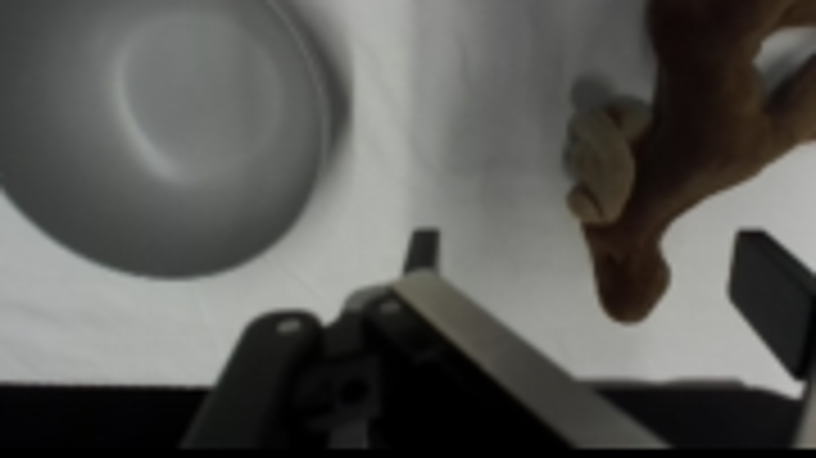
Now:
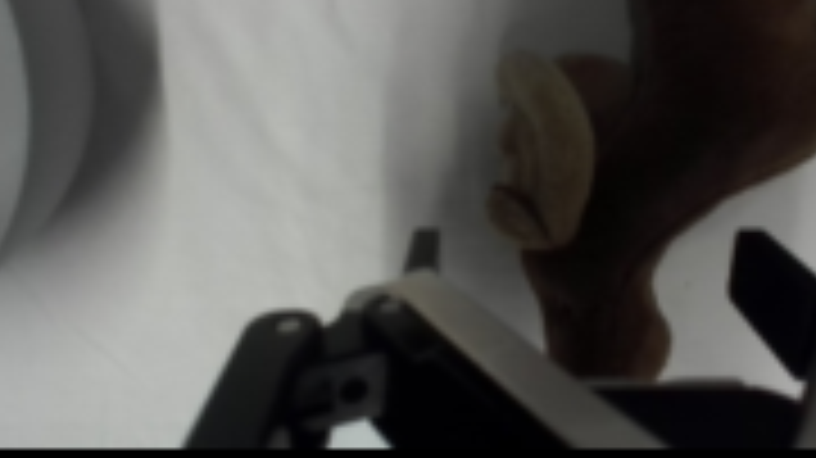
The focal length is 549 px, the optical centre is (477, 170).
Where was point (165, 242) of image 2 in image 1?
[347, 215]
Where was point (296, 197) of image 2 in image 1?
[435, 187]
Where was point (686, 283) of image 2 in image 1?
[682, 243]
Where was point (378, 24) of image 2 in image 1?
[495, 80]
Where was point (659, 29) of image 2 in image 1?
[674, 97]
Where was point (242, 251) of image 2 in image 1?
[397, 221]
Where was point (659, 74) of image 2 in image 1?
[673, 124]
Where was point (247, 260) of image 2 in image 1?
[399, 227]
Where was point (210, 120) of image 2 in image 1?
[383, 138]
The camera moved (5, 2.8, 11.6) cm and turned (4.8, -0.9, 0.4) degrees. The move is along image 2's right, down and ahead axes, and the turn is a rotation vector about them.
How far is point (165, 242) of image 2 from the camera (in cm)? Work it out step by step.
In image 1: (347, 215)
Lens distortion: small
Corrected for the turn = (347, 215) rotated by (-4.8, 0.9, -0.4) degrees = (355, 262)
Shift in x = 355 - 165 = 190 px
Pixels from centre = 355 - 477 = -122 px
Depth = (focal length * move right - pixels from centre * move ahead) / shift = (549 * 5 - (-122) * 11.6) / 190 = (2745 - (-1415.2)) / 190 = 4160.2 / 190 = 21.9 cm
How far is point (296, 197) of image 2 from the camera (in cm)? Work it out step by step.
In image 1: (435, 187)
Lens distortion: small
Corrected for the turn = (435, 187) rotated by (-4.8, 0.9, -0.4) degrees = (444, 233)
Shift in x = 444 - 296 = 148 px
Pixels from centre = 444 - 477 = -33 px
Depth = (focal length * move right - pixels from centre * move ahead) / shift = (549 * 5 - (-33) * 11.6) / 148 = (2745 - (-382.8)) / 148 = 3127.8 / 148 = 21.1 cm
